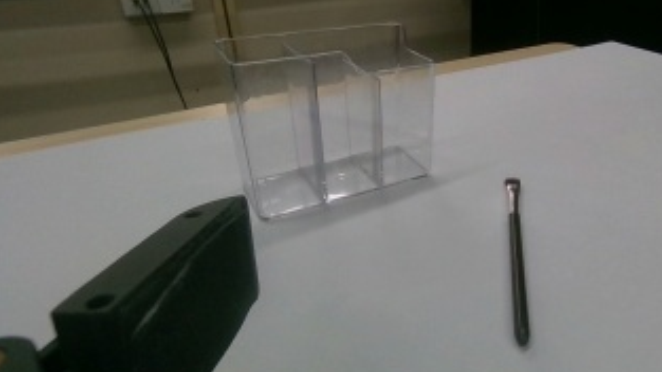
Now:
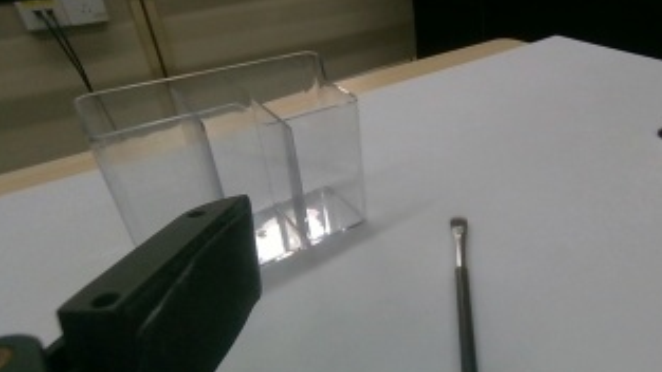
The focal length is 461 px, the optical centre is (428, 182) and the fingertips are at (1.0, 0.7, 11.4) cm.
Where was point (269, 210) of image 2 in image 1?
[345, 160]
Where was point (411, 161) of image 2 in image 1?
[471, 134]
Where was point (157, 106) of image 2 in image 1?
[274, 53]
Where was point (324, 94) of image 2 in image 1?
[406, 60]
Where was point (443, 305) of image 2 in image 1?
[496, 241]
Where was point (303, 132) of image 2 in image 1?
[389, 90]
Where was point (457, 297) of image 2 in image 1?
[510, 237]
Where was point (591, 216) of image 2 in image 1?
[634, 187]
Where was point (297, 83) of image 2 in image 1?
[381, 52]
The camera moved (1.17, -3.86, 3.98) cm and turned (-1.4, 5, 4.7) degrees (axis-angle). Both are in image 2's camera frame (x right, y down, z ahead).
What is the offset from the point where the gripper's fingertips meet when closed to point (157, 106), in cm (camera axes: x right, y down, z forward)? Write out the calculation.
Match in image 1: (274, 53)
Lens distortion: small
Without the rotation = (274, 53) rotated by (1.4, -5, -4.7) degrees = (215, 51)
Disparity in x = 215 - 157 = 58 px
Pixels from centre = 215 - 428 = -213 px
Depth = (focal length * move right - pixels from centre * move ahead) / disparity = (461 * 1.17 - (-213) * 3.98) / 58 = (539.37 - (-847.74)) / 58 = 1387.11 / 58 = 23.9 cm
Right of the camera = (x - centre x) * depth / focal length = (157 - 428) * 23.9 / 461 = -14.0 cm
Down from the camera = (y - centre y) * depth / focal length = (106 - 182) * 23.9 / 461 = -3.9 cm
Offset = (right, down, depth) - fingertips = (-14.0, -3.9, 23.9) - (1.0, 0.7, 11.4) = (-15.0, -4.6, 12.5) cm
Between the fingers? no
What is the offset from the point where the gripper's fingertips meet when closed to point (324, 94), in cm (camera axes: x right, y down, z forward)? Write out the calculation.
Match in image 1: (406, 60)
Lens distortion: small
Without the rotation = (406, 60) rotated by (1.4, -5, -4.7) degrees = (355, 51)
Disparity in y = 51 - 94 = -43 px
Pixels from centre = 51 - 182 = -131 px
Depth = (focal length * move down - pixels from centre * move ahead) / disparity = (461 * (-3.86) - (-131) * 3.98) / (-43) = (-1779.46 - (-521.38)) / (-43) = -1258.08 / (-43) = 29.3 cm
Right of the camera = (x - centre x) * depth / focal length = (324 - 428) * 29.3 / 461 = -6.6 cm
Down from the camera = (y - centre y) * depth / focal length = (94 - 182) * 29.3 / 461 = -5.6 cm
Offset = (right, down, depth) - fingertips = (-6.6, -5.6, 29.3) - (1.0, 0.7, 11.4) = (-7.6, -6.3, 17.9) cm
Between the fingers? no
